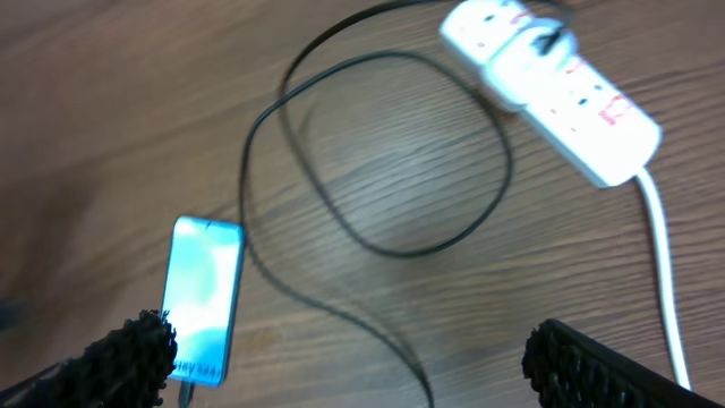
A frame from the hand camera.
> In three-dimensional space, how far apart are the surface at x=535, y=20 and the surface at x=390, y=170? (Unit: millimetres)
169 millimetres
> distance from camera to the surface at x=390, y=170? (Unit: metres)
0.351 metres
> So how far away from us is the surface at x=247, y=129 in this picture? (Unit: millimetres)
373 millimetres
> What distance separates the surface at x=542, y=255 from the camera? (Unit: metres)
0.329 metres
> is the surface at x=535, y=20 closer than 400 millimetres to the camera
yes
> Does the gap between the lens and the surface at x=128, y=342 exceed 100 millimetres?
no
